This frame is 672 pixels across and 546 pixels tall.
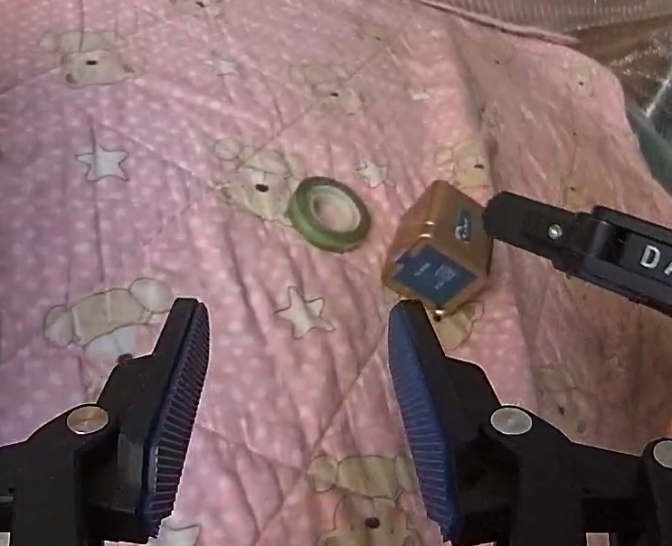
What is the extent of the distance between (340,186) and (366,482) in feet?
0.57

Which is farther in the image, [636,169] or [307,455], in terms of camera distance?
[636,169]

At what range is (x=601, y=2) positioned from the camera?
67.5 cm

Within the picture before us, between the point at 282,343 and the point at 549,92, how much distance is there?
542mm

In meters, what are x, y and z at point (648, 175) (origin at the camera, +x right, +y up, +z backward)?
(0.418, 0.110, -0.652)

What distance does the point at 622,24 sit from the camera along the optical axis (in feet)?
2.32

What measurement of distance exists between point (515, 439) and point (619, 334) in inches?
15.12

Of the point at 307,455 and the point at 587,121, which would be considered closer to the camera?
the point at 307,455

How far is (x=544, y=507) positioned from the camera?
6.6 centimetres

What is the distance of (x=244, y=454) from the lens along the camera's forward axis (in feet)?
0.72

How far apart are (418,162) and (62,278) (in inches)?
10.58

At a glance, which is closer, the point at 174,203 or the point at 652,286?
the point at 652,286

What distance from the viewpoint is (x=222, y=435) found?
22.0 centimetres

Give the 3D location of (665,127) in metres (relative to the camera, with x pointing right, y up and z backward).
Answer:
(0.573, 0.223, -0.819)

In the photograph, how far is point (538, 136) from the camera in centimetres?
53.5

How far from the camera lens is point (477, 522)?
0.07m

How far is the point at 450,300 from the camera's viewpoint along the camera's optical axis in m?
0.31

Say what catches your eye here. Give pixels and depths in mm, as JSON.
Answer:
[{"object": "blue label", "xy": [432, 261], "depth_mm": 296}]
